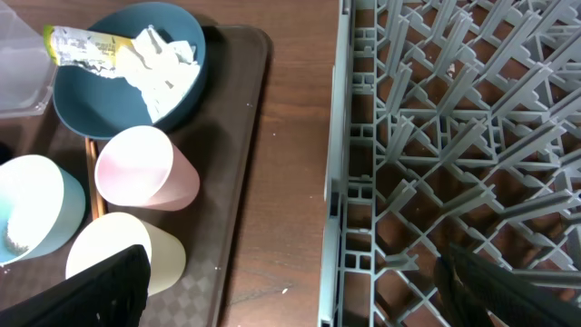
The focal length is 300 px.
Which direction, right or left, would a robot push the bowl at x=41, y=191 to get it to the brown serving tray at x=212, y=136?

Right.

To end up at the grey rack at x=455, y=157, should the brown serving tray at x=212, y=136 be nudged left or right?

Right.

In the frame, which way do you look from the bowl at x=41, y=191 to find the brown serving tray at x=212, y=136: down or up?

Up.

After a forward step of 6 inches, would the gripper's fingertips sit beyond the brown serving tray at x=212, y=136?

No.

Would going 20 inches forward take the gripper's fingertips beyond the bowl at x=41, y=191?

Yes.

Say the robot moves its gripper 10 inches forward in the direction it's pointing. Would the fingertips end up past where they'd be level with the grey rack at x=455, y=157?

Yes.

